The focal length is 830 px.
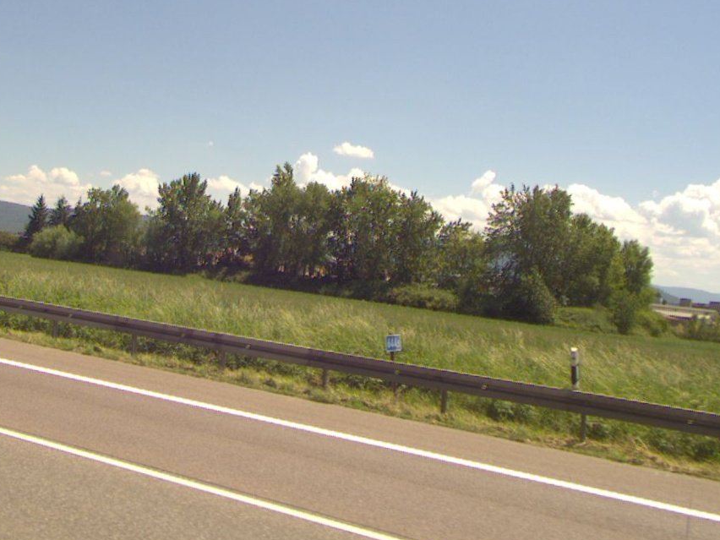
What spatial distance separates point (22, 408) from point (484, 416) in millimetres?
8529

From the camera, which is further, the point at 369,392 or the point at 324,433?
the point at 369,392

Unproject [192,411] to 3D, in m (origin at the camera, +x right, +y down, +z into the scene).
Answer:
(-2.06, 1.68, 10.05)

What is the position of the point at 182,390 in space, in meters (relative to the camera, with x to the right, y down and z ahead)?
(-2.61, 1.71, 12.02)

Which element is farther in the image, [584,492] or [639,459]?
[639,459]

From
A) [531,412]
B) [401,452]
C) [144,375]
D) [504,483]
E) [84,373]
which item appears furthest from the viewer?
[531,412]

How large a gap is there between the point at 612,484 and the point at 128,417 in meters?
5.36

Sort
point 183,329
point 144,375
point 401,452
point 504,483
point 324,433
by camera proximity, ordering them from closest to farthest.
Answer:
point 504,483, point 401,452, point 324,433, point 144,375, point 183,329

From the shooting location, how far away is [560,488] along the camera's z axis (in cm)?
889

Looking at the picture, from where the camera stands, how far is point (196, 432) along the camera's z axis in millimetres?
8688

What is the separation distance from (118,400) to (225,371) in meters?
4.79

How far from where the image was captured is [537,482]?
9.11m

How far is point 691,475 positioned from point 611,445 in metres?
1.37

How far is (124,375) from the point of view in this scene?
12.6m

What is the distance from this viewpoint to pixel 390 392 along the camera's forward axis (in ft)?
50.4

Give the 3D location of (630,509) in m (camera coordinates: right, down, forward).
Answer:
(2.48, 2.18, 8.50)

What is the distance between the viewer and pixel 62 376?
1141 centimetres

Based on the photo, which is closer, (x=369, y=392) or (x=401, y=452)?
(x=401, y=452)

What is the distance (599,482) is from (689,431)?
2768 millimetres

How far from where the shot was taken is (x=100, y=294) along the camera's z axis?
19.6 metres

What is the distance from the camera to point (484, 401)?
15101 mm

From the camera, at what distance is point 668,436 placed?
46.3ft

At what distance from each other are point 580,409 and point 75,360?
7.98 meters
